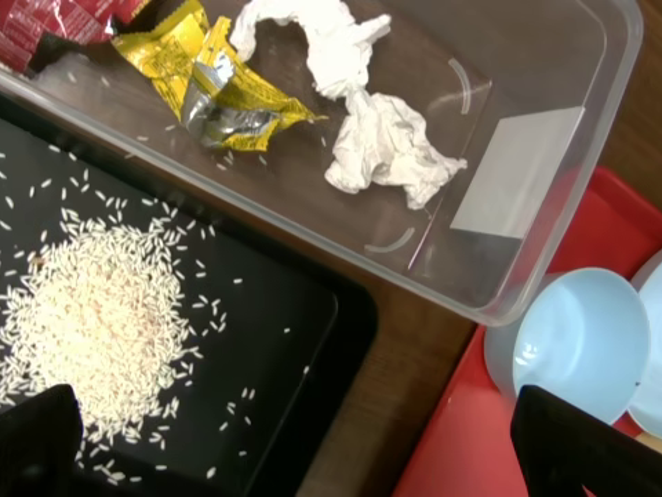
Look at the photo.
how far r the fingers from the red wrapper
(1) 22.9 cm (2) 47.2 cm
1
Checking alignment with the white cup at (573, 347): does the arm go left or right?
(1) left (2) right
2
The white cup at (573, 347): still ahead of the fingertips after they advance 33 cm in the direction they face?
(1) Yes (2) No
2
